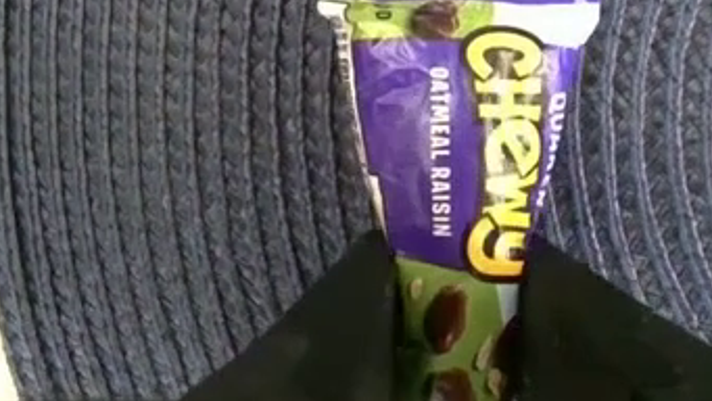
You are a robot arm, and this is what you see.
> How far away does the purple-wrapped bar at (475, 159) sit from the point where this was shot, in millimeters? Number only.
86
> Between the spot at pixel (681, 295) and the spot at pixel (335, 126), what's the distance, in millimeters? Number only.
65
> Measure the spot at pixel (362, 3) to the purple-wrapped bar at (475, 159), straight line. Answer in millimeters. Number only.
25
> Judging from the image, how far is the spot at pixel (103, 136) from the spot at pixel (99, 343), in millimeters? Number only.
38
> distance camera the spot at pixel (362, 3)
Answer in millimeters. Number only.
84
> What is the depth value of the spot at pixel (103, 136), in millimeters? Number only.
122
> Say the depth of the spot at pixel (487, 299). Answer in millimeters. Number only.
89
